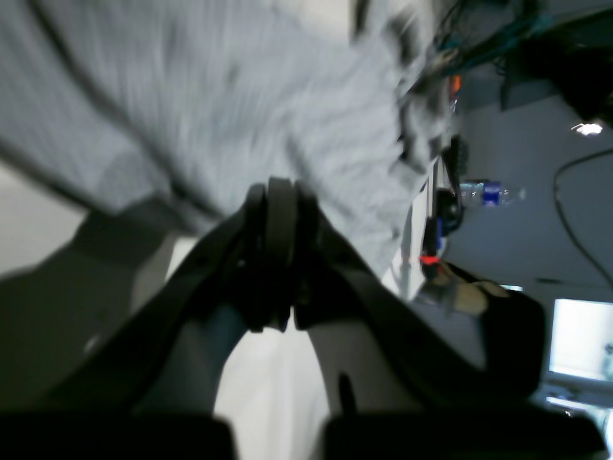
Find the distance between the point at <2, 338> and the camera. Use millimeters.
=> Roughly 97 mm.
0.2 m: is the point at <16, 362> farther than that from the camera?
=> no
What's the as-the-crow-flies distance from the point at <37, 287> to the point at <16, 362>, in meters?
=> Around 0.024 m, point to point.
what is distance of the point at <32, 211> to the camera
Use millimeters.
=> Estimated at 103 mm.
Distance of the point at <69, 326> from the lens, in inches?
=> It's roughly 4.5 in from the lens.
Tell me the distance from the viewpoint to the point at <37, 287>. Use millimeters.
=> That's 105 mm.
